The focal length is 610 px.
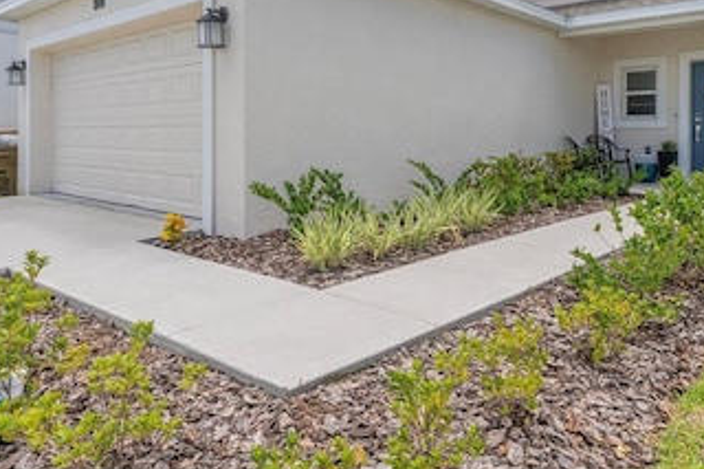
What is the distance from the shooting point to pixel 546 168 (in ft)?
29.3

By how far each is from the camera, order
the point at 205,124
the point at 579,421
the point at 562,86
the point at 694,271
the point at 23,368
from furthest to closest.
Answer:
1. the point at 562,86
2. the point at 205,124
3. the point at 694,271
4. the point at 23,368
5. the point at 579,421

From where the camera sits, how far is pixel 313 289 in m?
4.51

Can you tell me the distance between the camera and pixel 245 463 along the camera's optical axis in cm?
248

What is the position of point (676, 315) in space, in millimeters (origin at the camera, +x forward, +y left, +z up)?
(3560, -1958, -481)

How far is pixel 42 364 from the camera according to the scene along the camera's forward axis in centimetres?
347

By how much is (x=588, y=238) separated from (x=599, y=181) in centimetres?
320

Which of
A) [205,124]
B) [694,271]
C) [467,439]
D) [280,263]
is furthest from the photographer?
[205,124]

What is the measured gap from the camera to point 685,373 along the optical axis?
10.2 feet

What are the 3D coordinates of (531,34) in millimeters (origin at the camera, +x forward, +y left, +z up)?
(9161, -2865, 3194)

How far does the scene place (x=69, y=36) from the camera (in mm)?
8688

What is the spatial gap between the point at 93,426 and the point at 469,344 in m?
1.45

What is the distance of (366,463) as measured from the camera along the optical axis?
2.40 m

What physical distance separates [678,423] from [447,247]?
3.13 m

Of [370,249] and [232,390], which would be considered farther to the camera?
[370,249]

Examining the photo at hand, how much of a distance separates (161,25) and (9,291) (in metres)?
4.78

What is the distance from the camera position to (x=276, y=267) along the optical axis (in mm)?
5156

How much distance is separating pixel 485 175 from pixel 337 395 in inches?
210

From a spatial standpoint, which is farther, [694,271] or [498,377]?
[694,271]

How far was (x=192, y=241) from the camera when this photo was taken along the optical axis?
6.28 meters

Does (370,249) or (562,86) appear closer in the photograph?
(370,249)

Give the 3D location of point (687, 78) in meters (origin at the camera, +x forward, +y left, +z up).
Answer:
(9.83, -5.88, 2.73)

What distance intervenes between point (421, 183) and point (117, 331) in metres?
4.27
